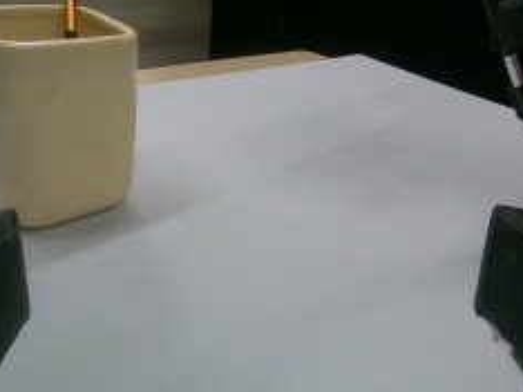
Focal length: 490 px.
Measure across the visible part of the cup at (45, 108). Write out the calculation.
Actual span ≈ 13.5 cm
Opposite edges: (45, 5), (45, 225)
Span in pixels = 225 − 5 = 220 px
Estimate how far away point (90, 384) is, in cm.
20.1
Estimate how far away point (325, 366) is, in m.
0.223
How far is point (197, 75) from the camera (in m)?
0.626
